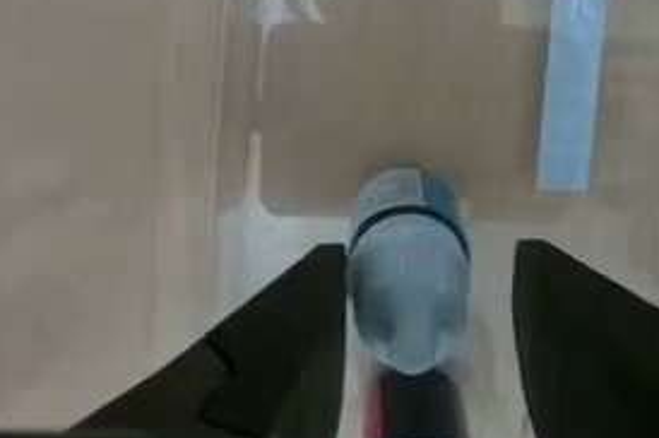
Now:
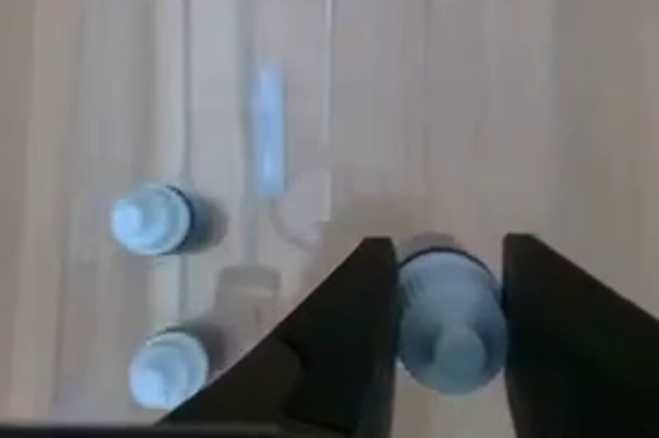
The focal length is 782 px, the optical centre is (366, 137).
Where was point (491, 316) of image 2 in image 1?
on the gripper
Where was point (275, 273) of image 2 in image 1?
hidden
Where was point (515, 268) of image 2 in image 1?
on the gripper
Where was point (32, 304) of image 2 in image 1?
[210, 305]
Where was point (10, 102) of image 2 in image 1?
out of view
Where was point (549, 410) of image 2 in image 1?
on the gripper
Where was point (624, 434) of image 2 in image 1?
on the gripper
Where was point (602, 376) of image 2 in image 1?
on the gripper
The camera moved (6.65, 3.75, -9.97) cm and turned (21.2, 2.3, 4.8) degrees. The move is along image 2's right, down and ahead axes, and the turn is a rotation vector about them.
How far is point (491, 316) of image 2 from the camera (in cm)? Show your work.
Match in image 1: it moves with the camera, so can't triangulate
Depth by eye ≈ 9.5 cm
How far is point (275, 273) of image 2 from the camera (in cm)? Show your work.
Match in image 1: hidden, so can't triangulate
Depth by eye ≈ 22.9 cm
